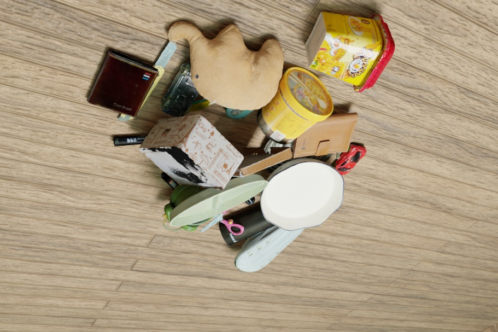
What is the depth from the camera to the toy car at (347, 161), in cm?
121.9
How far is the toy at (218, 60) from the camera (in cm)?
88.9
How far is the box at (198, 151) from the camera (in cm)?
99.5
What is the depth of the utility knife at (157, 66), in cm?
93.4
